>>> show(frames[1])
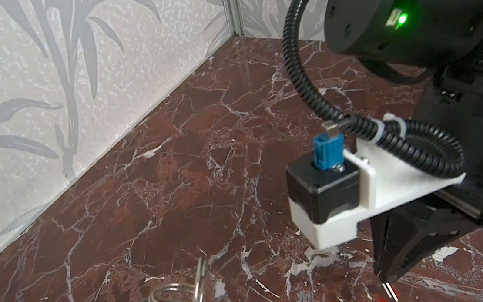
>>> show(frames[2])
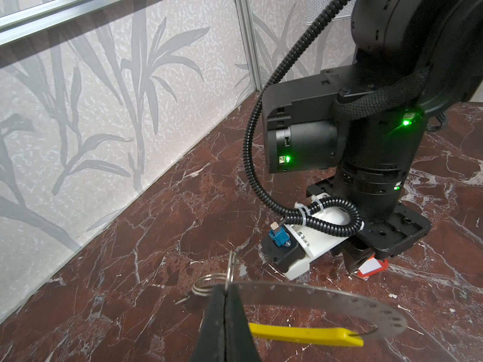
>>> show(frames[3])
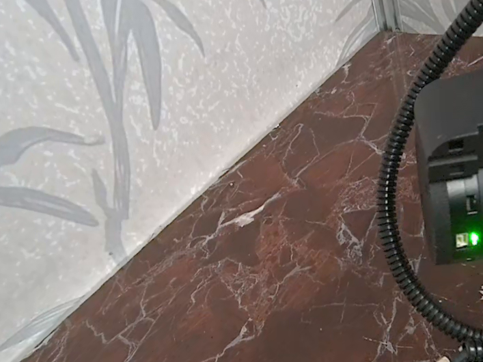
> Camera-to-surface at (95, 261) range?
61.8 centimetres
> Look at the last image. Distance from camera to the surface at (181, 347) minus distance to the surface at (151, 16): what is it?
-15.7 centimetres
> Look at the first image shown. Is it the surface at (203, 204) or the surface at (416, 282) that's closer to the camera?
the surface at (416, 282)
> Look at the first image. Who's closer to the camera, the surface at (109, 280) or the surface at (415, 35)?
the surface at (415, 35)
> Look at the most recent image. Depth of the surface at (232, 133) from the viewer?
70.9 centimetres
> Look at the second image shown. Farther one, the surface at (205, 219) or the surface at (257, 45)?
the surface at (257, 45)
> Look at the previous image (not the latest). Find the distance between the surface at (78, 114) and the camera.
43.2 centimetres
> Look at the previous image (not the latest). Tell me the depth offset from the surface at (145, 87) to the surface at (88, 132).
-7.8 centimetres
